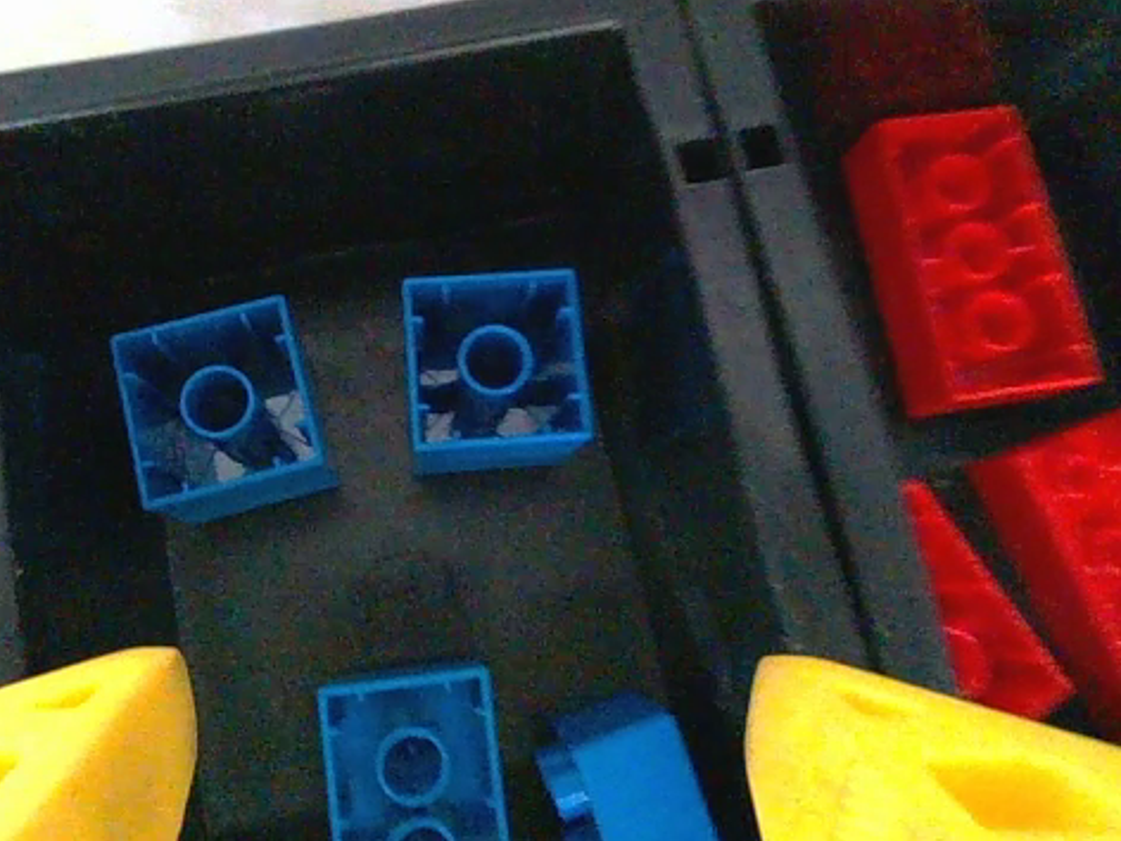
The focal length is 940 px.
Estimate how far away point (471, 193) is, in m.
0.197
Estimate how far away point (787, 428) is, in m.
0.134
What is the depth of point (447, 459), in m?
0.180
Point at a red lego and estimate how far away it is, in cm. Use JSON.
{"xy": [984, 317], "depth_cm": 20.0}
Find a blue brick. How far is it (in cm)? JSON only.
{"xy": [409, 737], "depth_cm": 17.4}
